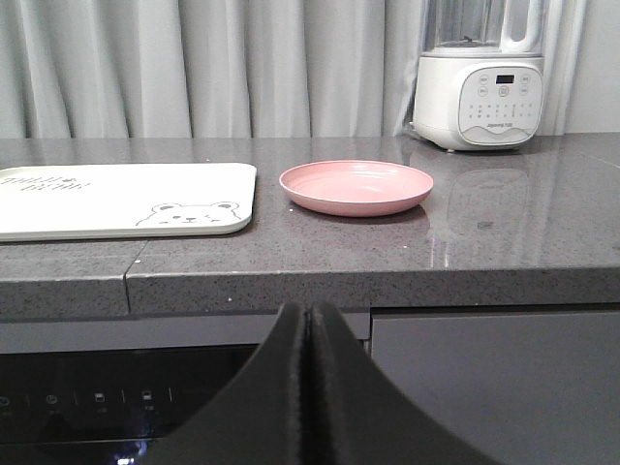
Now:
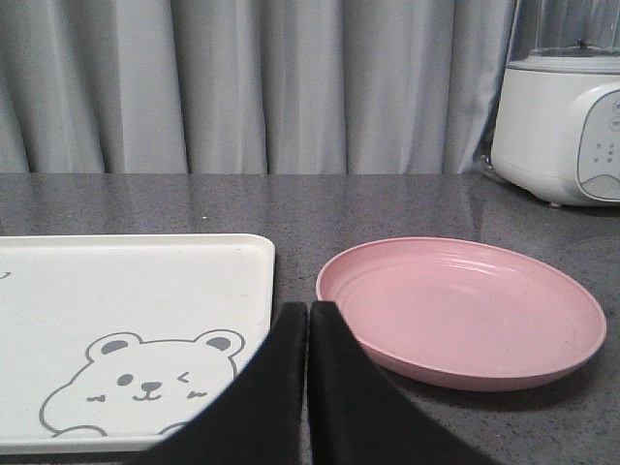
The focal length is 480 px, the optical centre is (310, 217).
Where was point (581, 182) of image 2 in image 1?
[462, 132]
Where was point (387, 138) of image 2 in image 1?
[340, 110]
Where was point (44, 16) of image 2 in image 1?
[84, 21]
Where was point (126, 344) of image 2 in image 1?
[173, 206]
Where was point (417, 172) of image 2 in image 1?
[362, 135]
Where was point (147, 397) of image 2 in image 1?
[190, 221]
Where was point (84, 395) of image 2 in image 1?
[157, 222]
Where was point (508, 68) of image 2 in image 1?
[421, 56]
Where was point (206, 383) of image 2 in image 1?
[220, 217]
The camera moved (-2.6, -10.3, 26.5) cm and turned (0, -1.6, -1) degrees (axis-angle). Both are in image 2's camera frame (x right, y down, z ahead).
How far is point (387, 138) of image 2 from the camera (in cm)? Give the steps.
Match in image 1: (340, 110)
Lens distortion: small
Corrected for the turn = (340, 110) rotated by (0, 1.6, 1) degrees = (355, 110)
Shift in x = 355 − 387 = -32 px
Pixels from centre = 355 − 310 = 45 px
Depth = (focal length × move right − pixels from centre × move ahead) / shift = (480 × (-2.6) − 45 × 26.5) / (-32) = (-1248 − 1192.5) / (-32) = -2440.5 / (-32) = 76.3 cm
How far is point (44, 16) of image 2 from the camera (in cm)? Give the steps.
Match in image 1: (84, 21)
Lens distortion: small
Corrected for the turn = (84, 21) rotated by (0, 1.6, 1) degrees = (104, 20)
Shift in x = 104 − 44 = 60 px
Pixels from centre = 104 − 310 = -206 px
Depth = (focal length × move right − pixels from centre × move ahead) / shift = (480 × (-2.6) − (-206) × 26.5) / 60 = (-1248 − (-5459)) / 60 = 4211 / 60 = 70.2 cm
